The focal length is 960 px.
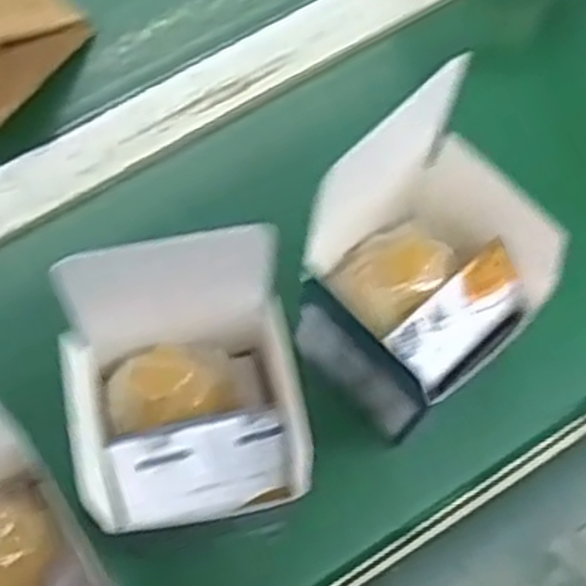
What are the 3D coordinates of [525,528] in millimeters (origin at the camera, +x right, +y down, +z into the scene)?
(116, 118, 485)

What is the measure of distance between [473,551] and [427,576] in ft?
0.09

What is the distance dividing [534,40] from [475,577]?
1.167 ft

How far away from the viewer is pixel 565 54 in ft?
2.10

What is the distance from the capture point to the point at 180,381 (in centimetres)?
40.9

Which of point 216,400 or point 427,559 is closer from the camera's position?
point 216,400

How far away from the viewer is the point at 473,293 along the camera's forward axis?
44.9 cm

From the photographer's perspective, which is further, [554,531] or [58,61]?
[58,61]

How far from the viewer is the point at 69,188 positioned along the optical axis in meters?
0.53

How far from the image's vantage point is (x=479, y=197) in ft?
1.45

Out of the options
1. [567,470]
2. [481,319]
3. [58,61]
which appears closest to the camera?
[481,319]

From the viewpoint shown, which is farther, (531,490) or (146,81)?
(146,81)

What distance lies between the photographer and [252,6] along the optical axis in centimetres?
59.7

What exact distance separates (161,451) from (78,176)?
19.3cm

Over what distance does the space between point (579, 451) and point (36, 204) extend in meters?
0.32

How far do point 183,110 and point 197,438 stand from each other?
0.23m

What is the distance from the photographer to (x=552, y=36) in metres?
0.64

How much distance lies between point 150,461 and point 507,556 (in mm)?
190

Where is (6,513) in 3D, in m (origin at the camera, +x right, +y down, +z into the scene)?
(-0.116, 0.090, 0.381)

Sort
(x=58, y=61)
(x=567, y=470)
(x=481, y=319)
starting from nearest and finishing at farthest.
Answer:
1. (x=481, y=319)
2. (x=567, y=470)
3. (x=58, y=61)

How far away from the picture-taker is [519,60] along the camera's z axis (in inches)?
25.54

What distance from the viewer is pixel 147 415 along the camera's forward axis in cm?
40.7

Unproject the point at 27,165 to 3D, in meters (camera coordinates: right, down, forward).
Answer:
(-0.155, -0.074, 0.549)
